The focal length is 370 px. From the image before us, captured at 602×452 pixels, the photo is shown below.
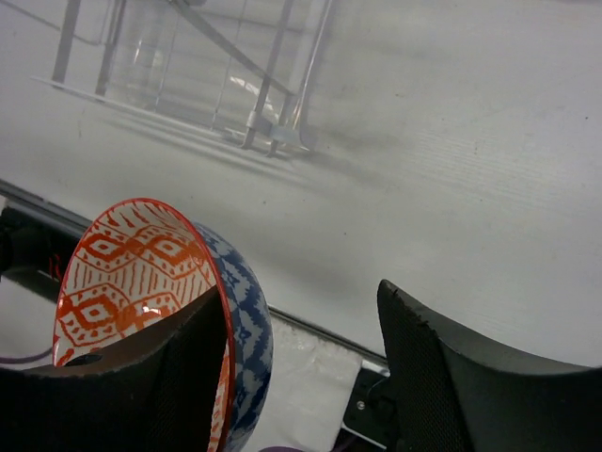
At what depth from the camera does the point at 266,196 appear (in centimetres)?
45.1

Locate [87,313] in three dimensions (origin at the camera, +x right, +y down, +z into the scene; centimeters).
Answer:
(-10.3, 3.8, 17.2)

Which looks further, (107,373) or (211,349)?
(211,349)

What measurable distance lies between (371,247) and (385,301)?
0.29m

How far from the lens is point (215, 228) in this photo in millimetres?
475

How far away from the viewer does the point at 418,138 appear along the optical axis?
0.39 meters

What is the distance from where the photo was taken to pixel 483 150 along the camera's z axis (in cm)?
37.2

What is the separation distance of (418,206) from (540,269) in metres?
0.13

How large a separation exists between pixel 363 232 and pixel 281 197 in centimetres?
10.7

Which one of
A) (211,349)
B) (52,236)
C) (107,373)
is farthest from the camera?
(52,236)

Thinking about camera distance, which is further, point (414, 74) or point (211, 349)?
point (414, 74)

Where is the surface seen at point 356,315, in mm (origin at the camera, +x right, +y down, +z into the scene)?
(55, 95, 420)

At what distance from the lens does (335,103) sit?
1.373ft

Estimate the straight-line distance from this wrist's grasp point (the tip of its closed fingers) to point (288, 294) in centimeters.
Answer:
30.3

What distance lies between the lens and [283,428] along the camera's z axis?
0.45 m

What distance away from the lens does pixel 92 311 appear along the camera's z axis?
173 mm

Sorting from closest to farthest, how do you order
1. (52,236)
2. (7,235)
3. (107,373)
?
1. (107,373)
2. (7,235)
3. (52,236)

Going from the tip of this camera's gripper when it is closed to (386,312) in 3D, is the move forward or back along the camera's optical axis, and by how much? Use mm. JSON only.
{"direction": "back", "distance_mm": 26}

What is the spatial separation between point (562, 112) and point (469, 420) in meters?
0.39

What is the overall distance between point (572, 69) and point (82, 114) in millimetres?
617

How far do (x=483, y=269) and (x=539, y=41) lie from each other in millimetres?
227

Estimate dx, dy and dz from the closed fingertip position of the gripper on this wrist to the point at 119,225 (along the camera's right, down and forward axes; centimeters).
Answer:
(-8.2, -2.1, 1.3)

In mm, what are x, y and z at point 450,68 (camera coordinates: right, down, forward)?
(146, -169, 378)

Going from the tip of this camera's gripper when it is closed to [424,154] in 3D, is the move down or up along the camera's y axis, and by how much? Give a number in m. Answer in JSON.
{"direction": "up", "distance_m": 0.099}

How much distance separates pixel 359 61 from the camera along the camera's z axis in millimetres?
408

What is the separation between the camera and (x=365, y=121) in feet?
1.34

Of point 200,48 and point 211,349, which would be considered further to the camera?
point 200,48
